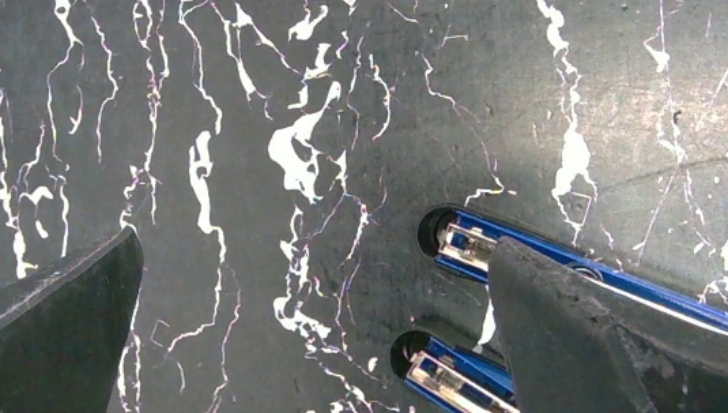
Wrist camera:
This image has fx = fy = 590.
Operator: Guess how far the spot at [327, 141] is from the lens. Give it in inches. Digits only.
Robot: 11.1
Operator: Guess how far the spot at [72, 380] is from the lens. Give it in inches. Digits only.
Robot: 4.2
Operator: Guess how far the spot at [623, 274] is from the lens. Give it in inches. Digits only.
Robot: 9.9
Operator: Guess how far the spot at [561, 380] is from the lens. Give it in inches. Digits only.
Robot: 4.3
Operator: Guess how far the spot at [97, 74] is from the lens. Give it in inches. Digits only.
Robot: 12.3
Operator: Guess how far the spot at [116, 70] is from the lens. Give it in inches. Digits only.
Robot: 12.2
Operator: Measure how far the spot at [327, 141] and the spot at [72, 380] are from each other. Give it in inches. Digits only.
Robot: 7.4
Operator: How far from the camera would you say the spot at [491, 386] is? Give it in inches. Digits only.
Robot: 9.8
